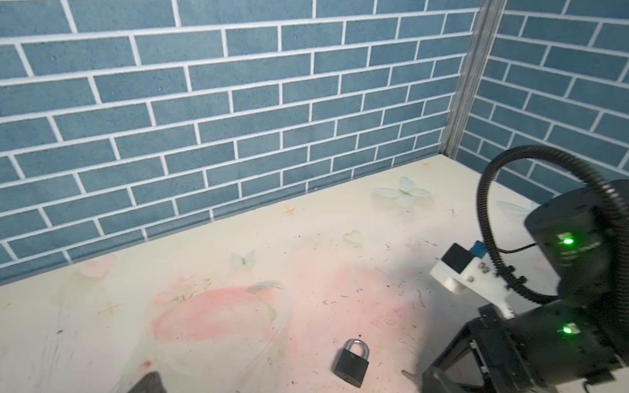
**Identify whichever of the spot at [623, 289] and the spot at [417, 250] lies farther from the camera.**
the spot at [417, 250]

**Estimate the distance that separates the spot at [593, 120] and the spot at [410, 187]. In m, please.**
~0.329 metres

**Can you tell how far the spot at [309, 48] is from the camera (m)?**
~0.533 metres

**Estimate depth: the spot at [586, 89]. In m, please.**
~0.602 metres

